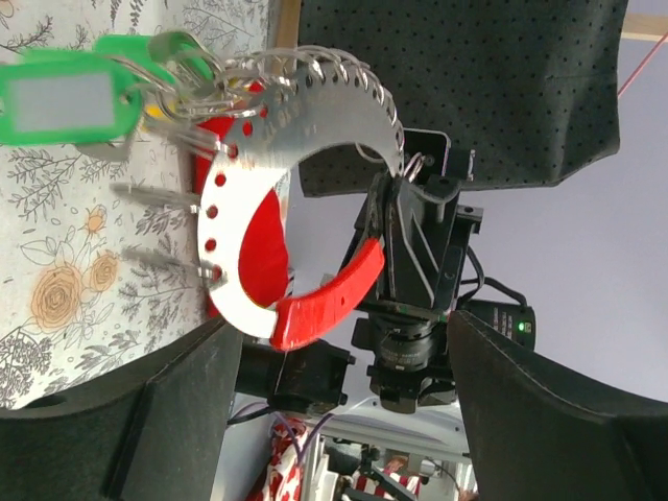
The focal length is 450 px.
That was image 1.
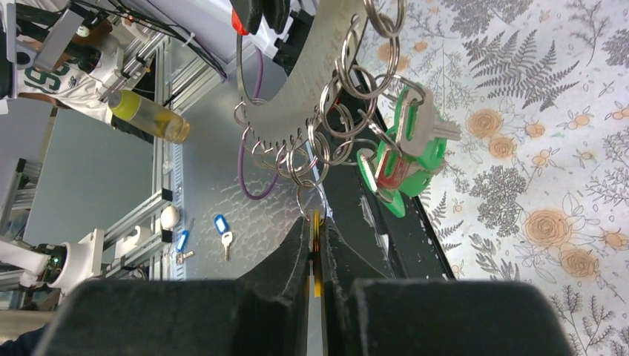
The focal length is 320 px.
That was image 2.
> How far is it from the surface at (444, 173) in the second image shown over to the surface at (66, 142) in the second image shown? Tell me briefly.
About 234 cm, straight-line.
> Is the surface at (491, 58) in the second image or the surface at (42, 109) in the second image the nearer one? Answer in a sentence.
The surface at (491, 58) in the second image is the nearer one.
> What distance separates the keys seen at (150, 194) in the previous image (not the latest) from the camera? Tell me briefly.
Approximately 36 cm.
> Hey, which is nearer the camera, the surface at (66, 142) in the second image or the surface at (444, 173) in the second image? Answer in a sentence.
The surface at (444, 173) in the second image is nearer the lens.
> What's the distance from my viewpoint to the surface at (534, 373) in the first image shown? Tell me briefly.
Roughly 9 cm.
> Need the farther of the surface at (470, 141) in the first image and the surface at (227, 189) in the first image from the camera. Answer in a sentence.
The surface at (470, 141) in the first image is the more distant one.
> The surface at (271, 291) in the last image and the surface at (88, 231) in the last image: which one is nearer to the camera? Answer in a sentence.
That would be the surface at (271, 291) in the last image.
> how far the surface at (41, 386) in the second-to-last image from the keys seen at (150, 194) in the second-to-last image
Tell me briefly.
Roughly 16 cm.
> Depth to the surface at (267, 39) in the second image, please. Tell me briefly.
Approximately 44 cm.
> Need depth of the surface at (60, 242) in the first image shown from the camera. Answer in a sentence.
That's 28 cm.
